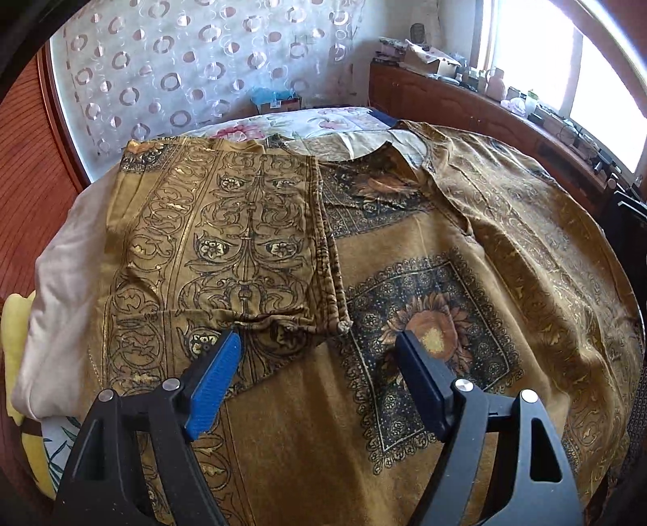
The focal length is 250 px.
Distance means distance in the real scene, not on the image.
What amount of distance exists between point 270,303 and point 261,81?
1885 mm

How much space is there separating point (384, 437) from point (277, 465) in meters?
0.046

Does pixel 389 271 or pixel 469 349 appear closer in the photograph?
pixel 469 349

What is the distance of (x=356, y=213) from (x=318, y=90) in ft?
6.359

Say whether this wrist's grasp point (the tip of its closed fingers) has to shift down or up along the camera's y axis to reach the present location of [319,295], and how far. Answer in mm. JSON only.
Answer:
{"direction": "up", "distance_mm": 23}

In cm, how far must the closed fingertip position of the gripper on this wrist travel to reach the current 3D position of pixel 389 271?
5.4

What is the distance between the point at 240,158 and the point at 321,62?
1.879m

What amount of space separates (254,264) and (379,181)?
126mm

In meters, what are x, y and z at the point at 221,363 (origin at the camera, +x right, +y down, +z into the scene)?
(-0.037, 0.035, 0.087)

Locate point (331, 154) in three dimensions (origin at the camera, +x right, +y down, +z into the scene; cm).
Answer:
(1.4, -11.2, 22.2)

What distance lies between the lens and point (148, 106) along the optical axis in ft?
3.715

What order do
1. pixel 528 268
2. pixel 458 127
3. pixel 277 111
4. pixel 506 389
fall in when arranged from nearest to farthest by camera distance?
pixel 506 389, pixel 528 268, pixel 458 127, pixel 277 111

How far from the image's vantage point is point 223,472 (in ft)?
0.251

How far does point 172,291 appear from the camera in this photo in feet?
0.364

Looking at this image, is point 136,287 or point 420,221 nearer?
point 136,287

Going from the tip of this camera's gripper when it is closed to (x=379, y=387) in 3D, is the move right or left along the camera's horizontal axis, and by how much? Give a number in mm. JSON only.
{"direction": "right", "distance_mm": 27}

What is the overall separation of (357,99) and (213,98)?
1.152 meters

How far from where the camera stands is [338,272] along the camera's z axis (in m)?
0.135

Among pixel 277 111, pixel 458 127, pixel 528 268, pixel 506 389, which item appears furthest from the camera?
pixel 277 111

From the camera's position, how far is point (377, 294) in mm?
127

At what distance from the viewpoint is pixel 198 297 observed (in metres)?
0.114

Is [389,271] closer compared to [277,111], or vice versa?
[389,271]

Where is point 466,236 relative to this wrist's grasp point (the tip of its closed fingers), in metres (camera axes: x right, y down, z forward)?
(0.103, -0.059, 0.019)

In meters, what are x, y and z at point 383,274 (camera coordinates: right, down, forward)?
(0.036, 0.002, 0.134)

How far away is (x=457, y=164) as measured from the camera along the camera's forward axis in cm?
22.3

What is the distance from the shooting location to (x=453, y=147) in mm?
252

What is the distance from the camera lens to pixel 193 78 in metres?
1.144
